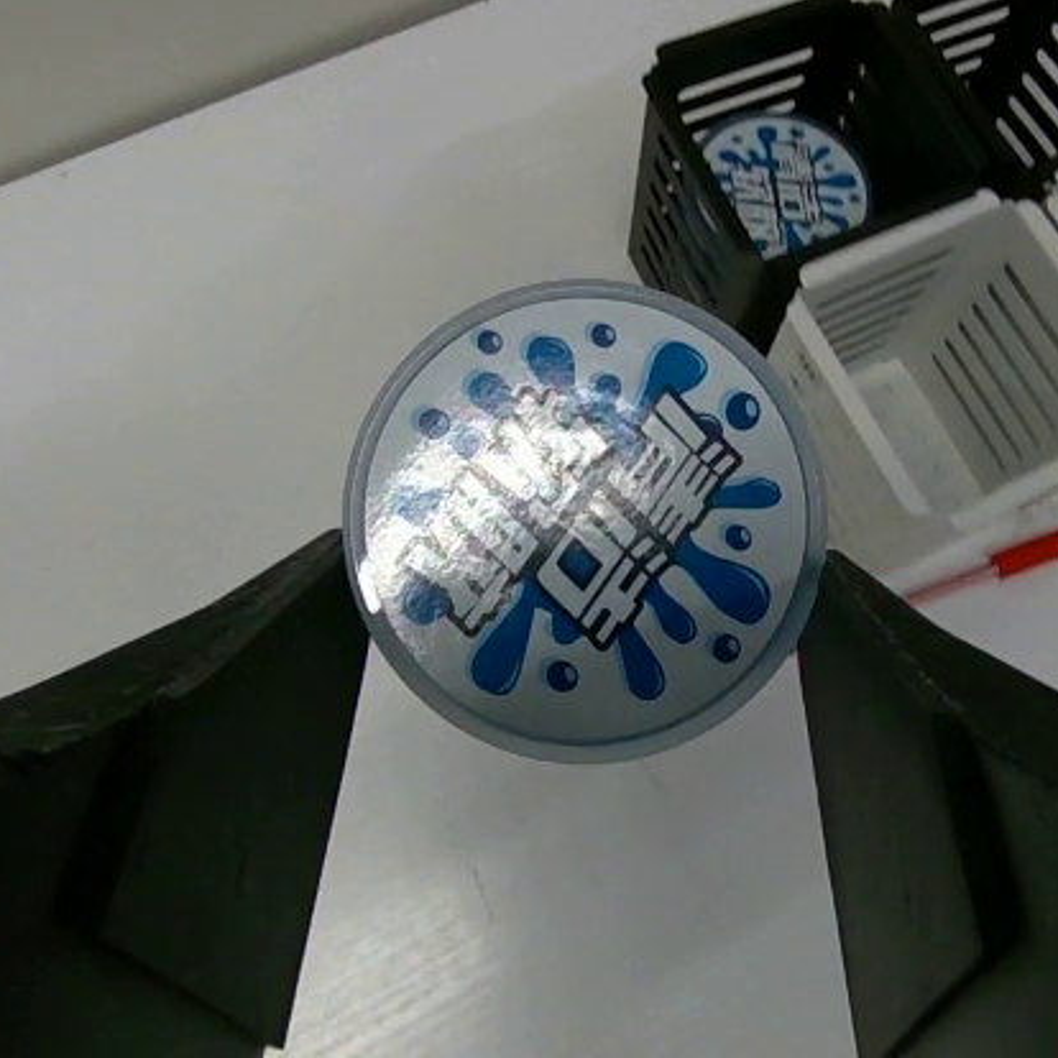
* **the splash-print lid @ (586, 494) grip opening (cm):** 6.2
